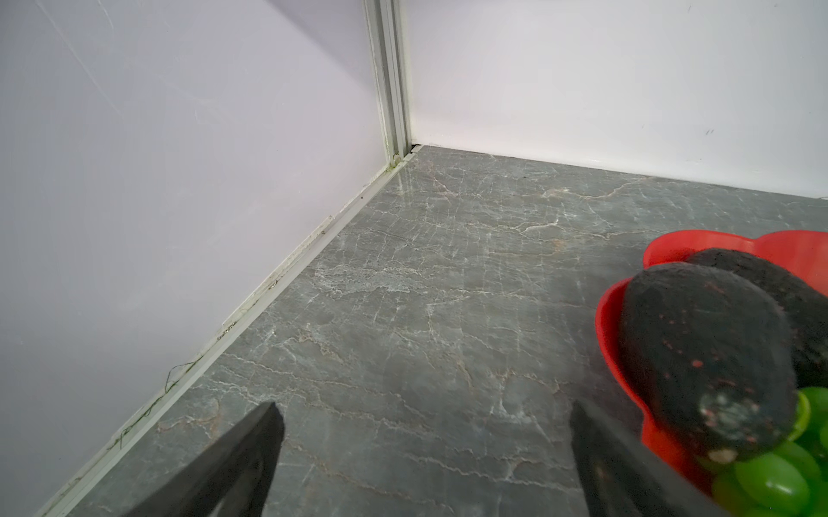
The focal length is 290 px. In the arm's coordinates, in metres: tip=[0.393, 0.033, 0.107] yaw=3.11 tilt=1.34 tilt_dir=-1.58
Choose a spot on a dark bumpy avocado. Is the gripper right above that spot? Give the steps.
Dark bumpy avocado: at (705, 331)
Going straight down, the gripper lands at: (426, 501)
Error right in the picture ~ 0.119 m
Error up in the picture ~ 0.032 m
Picture right, in the arm's axes = (cos(yaw), sin(yaw)) = (cos(3.11), sin(3.11)) = (-1.000, 0.032)
Picture up, in the arm's axes = (-sin(yaw), cos(yaw)) = (-0.032, -1.000)
Move = error right * picture right + error up * picture up = 0.119 * (-1.000, 0.032) + 0.032 * (-0.032, -1.000) = (-0.120, -0.028) m
Target = tip + move = (0.393, 0.033) + (-0.120, -0.028) = (0.273, 0.005) m
Distance to move = sqrt((-0.120)**2 + (-0.028)**2) = 0.123 m
Lined up (within 0.02 m)? 0.123 >= 0.02, so no
